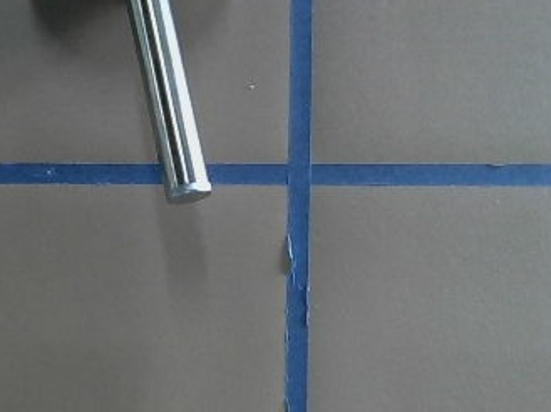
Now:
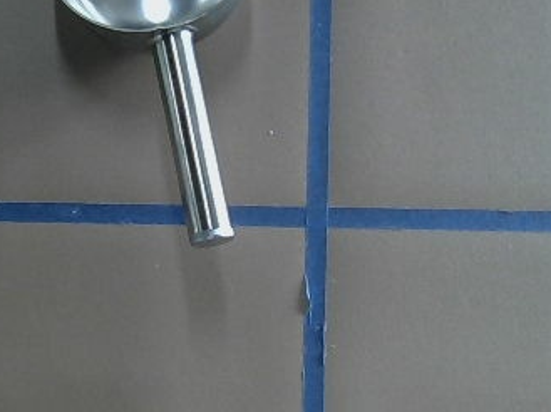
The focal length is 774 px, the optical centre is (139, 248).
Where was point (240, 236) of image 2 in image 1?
[219, 194]
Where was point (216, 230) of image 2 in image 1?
[193, 184]
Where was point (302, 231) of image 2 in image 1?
[284, 189]
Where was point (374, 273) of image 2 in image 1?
[358, 231]
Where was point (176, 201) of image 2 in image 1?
[153, 160]
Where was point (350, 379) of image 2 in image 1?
[335, 340]
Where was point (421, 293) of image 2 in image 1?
[406, 251]
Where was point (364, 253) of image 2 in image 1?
[348, 211]
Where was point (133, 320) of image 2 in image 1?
[111, 283]
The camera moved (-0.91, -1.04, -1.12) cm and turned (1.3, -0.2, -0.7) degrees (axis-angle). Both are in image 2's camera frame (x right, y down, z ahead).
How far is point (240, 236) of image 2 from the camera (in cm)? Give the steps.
Match in image 1: (219, 194)
Lens distortion: small
Corrected for the turn = (219, 194) rotated by (-1.3, 0.2, 0.7) degrees = (222, 213)
Disparity in y = 213 − 236 = -23 px
Pixels from centre = 213 − 248 = -35 px
Depth = (focal length × move down − pixels from centre × move ahead) / disparity = (774 × (-1.04) − (-35) × (-1.12)) / (-23) = (-804.96 − 39.2) / (-23) = -844.16 / (-23) = 36.7 cm
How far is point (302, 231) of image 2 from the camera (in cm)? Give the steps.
Match in image 1: (284, 189)
Lens distortion: small
Corrected for the turn = (284, 189) rotated by (-1.3, 0.2, 0.7) degrees = (287, 208)
Disparity in y = 208 − 231 = -23 px
Pixels from centre = 208 − 248 = -40 px
Depth = (focal length × move down − pixels from centre × move ahead) / disparity = (774 × (-1.04) − (-40) × (-1.12)) / (-23) = (-804.96 − 44.8) / (-23) = -849.76 / (-23) = 36.9 cm
